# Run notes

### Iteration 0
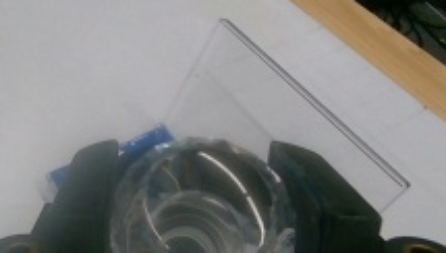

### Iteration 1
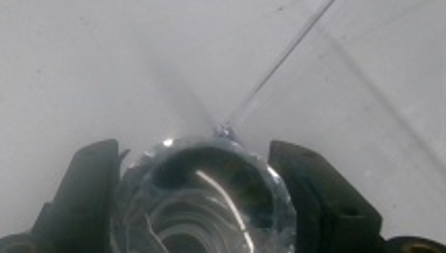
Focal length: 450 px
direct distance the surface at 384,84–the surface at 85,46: 5 inches
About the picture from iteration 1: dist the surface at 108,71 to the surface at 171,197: 4 inches
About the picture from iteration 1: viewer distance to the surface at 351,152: 7 inches
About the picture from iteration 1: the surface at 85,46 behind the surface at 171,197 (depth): 4 inches
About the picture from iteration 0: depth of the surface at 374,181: 9 inches
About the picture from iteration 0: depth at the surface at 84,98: 13 inches
